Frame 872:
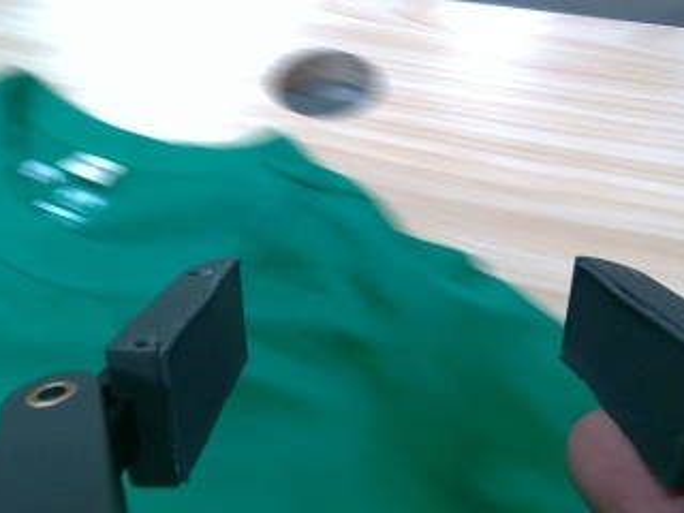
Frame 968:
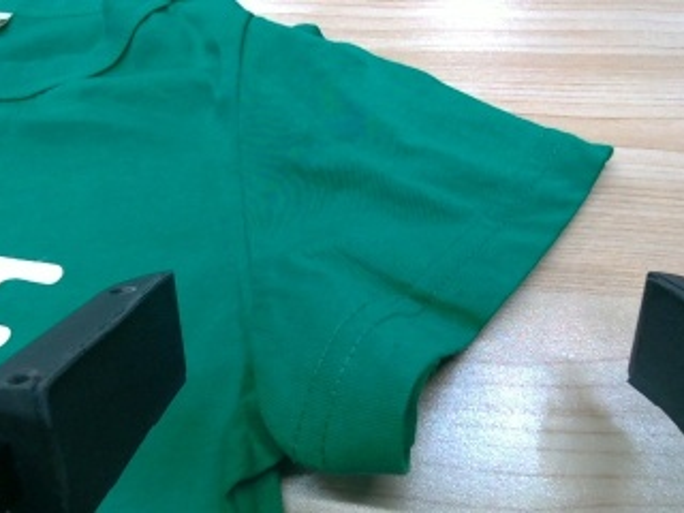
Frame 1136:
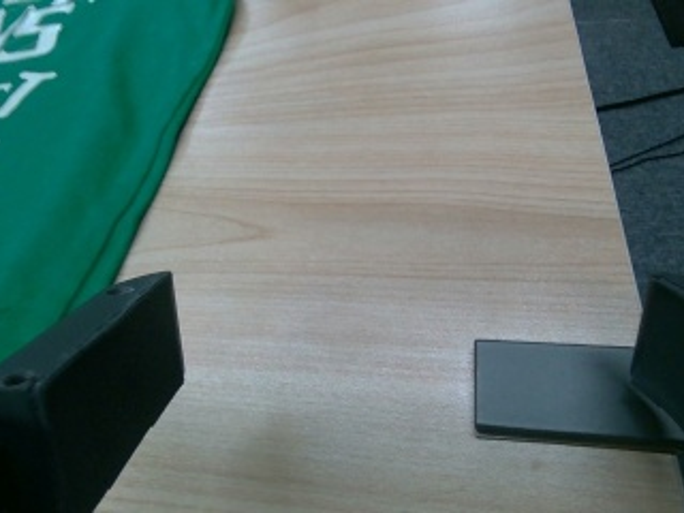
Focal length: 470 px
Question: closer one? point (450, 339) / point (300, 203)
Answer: Point (450, 339).

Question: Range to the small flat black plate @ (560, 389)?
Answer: 9.9 cm.

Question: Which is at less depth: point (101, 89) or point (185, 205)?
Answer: Point (185, 205).

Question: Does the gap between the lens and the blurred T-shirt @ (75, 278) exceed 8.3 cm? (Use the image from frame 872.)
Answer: Yes.

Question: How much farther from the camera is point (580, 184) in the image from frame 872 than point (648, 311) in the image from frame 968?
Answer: 10.0 cm.

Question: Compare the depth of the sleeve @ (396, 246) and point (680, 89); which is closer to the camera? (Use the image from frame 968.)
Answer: The sleeve @ (396, 246).

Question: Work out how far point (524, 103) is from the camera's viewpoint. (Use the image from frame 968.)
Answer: 15.6 cm.

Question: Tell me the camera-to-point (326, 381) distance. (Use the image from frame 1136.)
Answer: 11.4 cm.

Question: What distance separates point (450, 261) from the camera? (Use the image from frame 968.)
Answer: 12.3 cm.

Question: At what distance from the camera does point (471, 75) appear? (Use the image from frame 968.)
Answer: 16.7 cm.

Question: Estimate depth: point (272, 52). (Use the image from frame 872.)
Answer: 23.6 cm.

